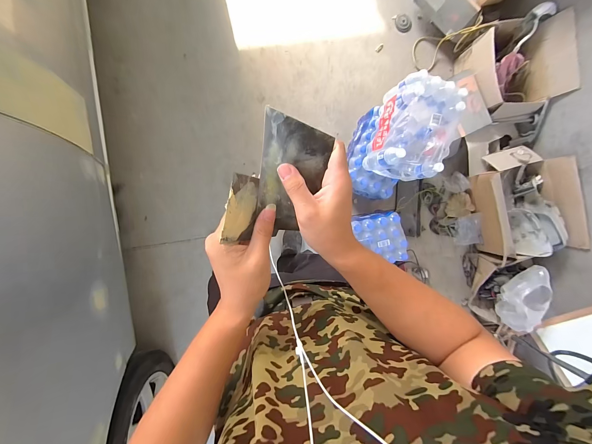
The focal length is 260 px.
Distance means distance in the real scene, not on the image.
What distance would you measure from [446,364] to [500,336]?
3.592ft

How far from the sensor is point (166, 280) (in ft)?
4.297

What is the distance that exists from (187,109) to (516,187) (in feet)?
5.289

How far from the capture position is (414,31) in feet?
4.325

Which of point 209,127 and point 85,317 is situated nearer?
point 85,317

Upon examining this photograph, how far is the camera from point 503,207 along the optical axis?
1166mm

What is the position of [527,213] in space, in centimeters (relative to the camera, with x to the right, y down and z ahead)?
(107.9, -3.9, 122.2)

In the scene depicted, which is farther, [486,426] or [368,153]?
[368,153]

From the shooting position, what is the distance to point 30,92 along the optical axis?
0.645 metres

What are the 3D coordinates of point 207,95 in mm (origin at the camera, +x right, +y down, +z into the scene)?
(-429, -613, 1270)

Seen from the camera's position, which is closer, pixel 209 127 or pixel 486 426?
pixel 486 426

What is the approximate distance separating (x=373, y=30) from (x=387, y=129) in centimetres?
68.1

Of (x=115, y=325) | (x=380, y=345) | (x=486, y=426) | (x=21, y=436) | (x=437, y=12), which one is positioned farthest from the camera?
(x=437, y=12)

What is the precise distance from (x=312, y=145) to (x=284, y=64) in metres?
1.256

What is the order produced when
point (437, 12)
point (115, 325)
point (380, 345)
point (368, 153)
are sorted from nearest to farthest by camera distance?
point (380, 345)
point (115, 325)
point (368, 153)
point (437, 12)

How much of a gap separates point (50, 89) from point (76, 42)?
29.7 centimetres

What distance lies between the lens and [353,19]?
1335 millimetres

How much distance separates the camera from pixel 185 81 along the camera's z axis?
125.3cm

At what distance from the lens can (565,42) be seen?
106.6 centimetres

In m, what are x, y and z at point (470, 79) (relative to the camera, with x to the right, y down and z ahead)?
(0.796, -0.651, 1.199)

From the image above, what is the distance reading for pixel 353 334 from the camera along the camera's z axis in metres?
0.332

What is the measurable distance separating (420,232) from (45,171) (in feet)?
4.998

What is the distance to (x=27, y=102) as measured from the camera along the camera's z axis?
2.083 ft
